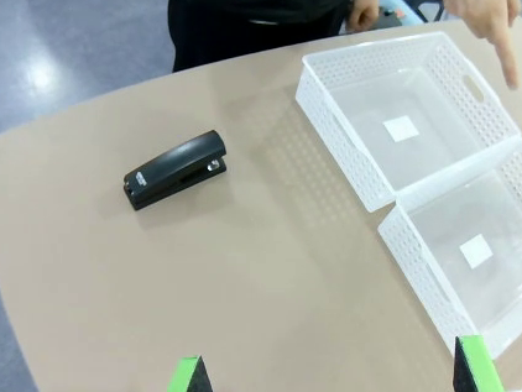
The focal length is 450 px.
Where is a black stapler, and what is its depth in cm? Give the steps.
Position in the image: (193, 161)
Edges: (125, 192), (224, 148)
Apparent size = √((224 - 125)² + (192 - 148)²) = 108 px
True size ≈ 11.7 cm
Depth = focal length × true size / apparent size = 450 × 11.7 / 108 = 48.8 cm
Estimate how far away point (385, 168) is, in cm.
59.8
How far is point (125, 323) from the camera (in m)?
0.43
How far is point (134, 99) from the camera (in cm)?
53.0
